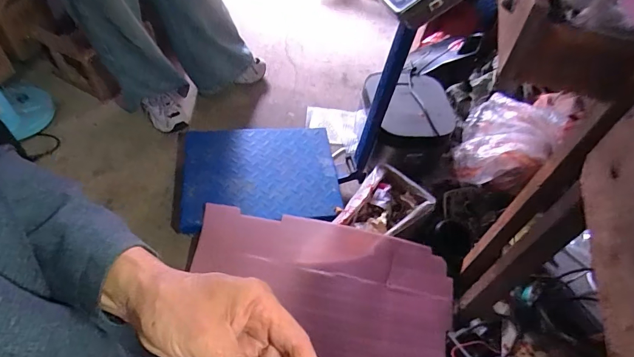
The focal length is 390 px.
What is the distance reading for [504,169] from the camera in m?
1.08

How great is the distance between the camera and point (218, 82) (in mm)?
1394

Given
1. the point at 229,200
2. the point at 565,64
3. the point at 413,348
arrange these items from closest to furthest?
the point at 565,64 → the point at 413,348 → the point at 229,200

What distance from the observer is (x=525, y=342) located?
2.310 feet

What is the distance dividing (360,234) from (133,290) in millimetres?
692

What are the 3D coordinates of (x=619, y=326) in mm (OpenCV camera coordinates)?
(293, 144, 379)

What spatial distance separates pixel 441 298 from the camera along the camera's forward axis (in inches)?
36.29

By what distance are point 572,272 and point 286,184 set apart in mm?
716

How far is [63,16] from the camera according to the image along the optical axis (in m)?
1.34

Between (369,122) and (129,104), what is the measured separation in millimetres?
821

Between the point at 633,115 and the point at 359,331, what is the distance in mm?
625

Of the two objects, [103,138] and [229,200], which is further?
[103,138]

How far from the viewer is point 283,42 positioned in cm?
167.9

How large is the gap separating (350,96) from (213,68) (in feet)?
1.79

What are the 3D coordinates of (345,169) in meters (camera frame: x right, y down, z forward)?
(0.088, -0.029, 1.209)

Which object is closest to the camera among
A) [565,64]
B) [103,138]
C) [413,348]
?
[565,64]

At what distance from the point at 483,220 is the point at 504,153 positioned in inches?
7.73

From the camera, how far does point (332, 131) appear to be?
1381 mm

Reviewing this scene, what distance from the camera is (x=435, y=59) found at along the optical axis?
1.34 m

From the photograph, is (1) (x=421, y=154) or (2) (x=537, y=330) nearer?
(2) (x=537, y=330)

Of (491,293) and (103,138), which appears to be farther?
(103,138)

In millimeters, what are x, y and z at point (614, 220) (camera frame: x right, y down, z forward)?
(331, 46, 435)

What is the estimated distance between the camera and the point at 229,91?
1431 millimetres
